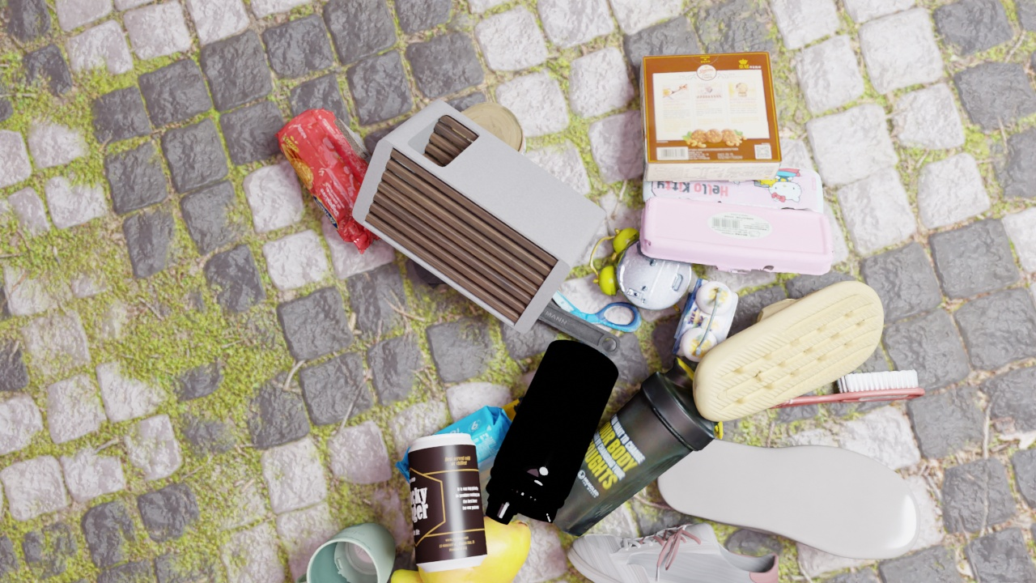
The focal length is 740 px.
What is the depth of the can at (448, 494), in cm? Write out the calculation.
Opposite edges: (439, 434), (453, 569)
Real size across the line of sight: about 13.8 cm
Size in pixels = sqrt((453 - 439)^2 + (569 - 434)^2) = 136 px
Depth = focal length * real size / size in pixels = 740 * 13.8 / 136 = 75.1 cm
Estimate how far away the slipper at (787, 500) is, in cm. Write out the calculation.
Opposite edges: (664, 472), (914, 540)
Real size across the line of sight: about 28.8 cm
Size in pixels = sqrt((914 - 664)^2 + (540 - 472)^2) = 259 px
Depth = focal length * real size / size in pixels = 740 * 28.8 / 259 = 82.3 cm
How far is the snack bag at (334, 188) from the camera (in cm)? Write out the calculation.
Opposite edges: (292, 118), (377, 238)
Real size across the line of sight: about 17.2 cm
Size in pixels = sqrt((377 - 292)^2 + (238 - 118)^2) = 147 px
Depth = focal length * real size / size in pixels = 740 * 17.2 / 147 = 86.6 cm
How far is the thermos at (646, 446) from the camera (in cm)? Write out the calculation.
Opposite edges: (553, 524), (704, 418)
Real size across the line of sight: about 20.3 cm
Size in pixels = sqrt((704 - 553)^2 + (524 - 418)^2) = 184 px
Depth = focal length * real size / size in pixels = 740 * 20.3 / 184 = 81.6 cm
